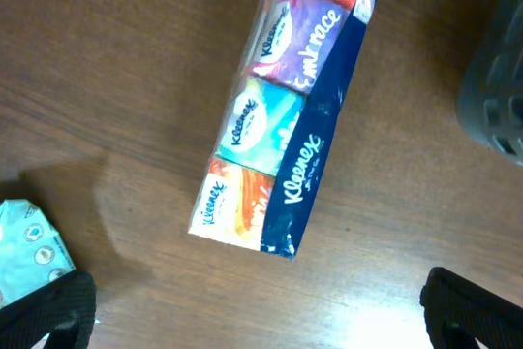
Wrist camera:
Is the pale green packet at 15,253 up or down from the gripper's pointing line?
down
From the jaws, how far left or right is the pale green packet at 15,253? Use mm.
left by 170 mm
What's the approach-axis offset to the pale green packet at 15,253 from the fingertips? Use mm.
approx. 92 mm
